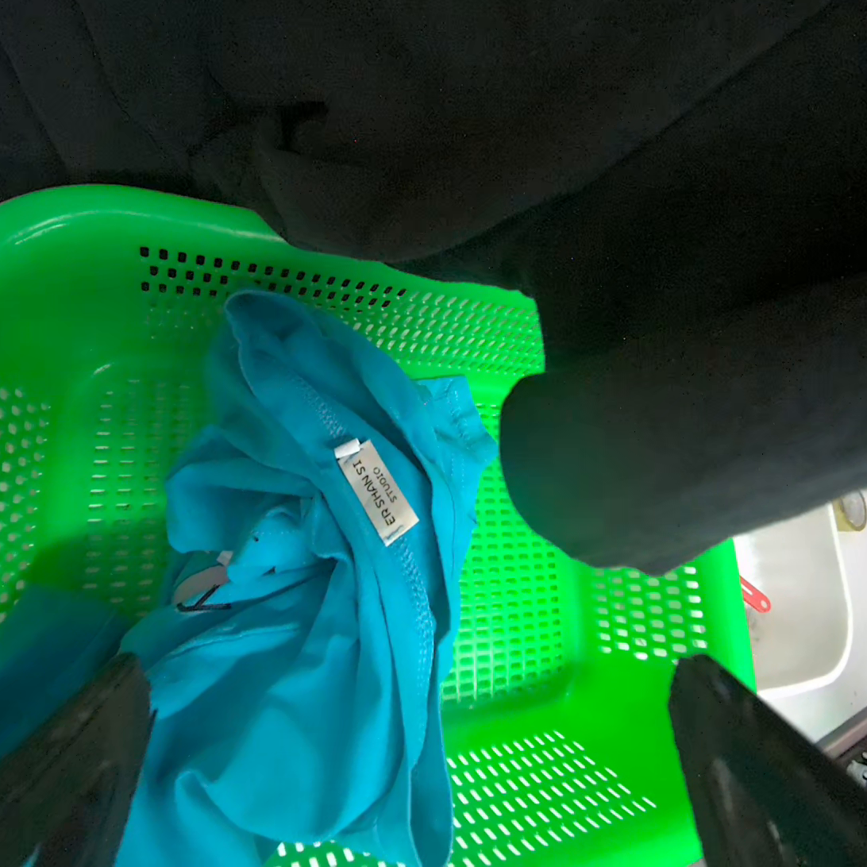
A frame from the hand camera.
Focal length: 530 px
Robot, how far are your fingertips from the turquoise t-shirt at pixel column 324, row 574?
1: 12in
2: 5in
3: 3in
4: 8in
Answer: 2
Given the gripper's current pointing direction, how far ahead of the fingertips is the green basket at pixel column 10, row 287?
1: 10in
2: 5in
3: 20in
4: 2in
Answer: 2
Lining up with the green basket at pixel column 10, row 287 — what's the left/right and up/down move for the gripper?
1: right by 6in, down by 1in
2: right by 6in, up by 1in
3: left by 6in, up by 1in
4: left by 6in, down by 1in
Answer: 3
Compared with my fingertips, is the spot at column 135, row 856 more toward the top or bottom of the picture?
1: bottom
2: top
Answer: 1
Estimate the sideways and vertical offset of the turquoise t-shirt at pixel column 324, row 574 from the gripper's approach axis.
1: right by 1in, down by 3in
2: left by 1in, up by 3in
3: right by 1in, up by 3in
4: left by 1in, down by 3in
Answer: 4
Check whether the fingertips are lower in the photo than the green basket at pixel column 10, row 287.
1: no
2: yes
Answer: 2
